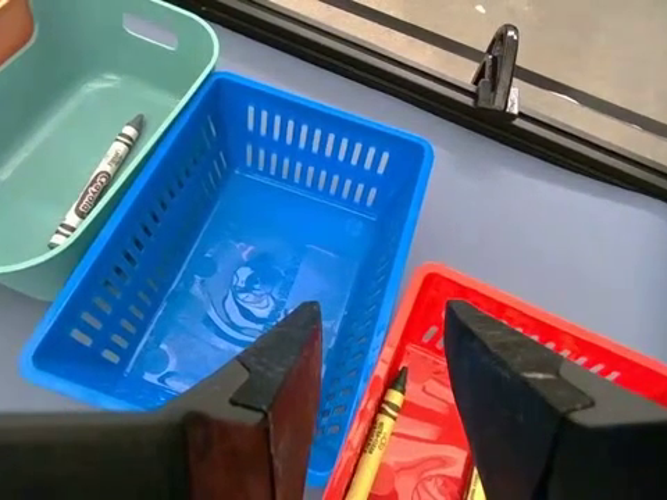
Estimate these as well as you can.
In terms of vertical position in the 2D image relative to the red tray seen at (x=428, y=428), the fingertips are further up.
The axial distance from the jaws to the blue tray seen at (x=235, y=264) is 11.6cm.
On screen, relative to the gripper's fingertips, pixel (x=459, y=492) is lower.
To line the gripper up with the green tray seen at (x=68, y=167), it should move 15.8cm to the left and 1.2cm up.
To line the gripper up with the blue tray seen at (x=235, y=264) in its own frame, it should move 6.6cm to the left and 3.2cm down.
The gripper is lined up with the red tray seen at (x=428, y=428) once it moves 2.8cm to the right and 9.2cm down.
